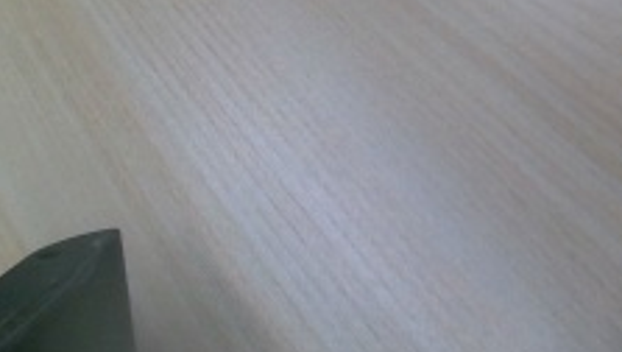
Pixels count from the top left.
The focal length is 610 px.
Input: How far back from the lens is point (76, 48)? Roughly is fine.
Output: 5 inches
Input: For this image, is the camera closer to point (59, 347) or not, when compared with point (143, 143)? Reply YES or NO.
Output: YES
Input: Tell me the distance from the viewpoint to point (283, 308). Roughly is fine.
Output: 4 inches
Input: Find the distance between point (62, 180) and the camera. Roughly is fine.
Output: 5 inches
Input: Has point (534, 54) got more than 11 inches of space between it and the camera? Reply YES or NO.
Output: NO
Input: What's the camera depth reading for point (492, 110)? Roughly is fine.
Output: 5 inches
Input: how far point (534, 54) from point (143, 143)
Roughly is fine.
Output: 3 inches
